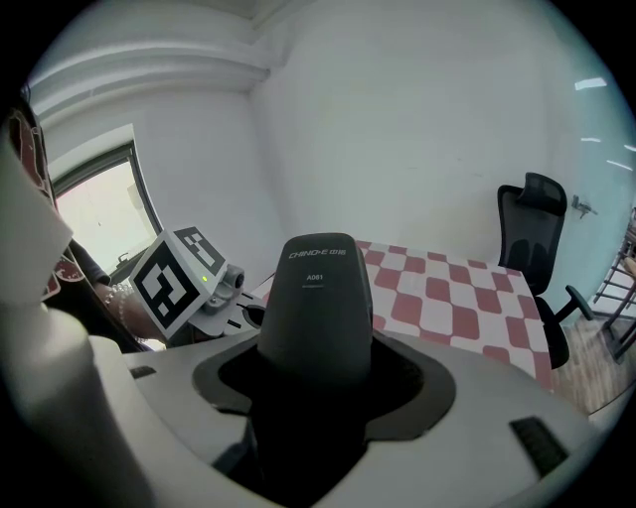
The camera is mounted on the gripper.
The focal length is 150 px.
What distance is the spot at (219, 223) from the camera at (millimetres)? 1064mm
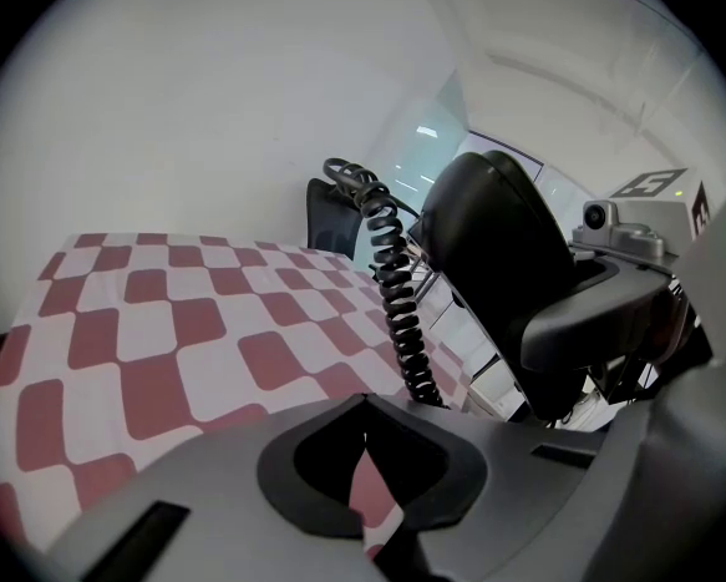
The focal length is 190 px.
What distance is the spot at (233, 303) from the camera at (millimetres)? 255mm
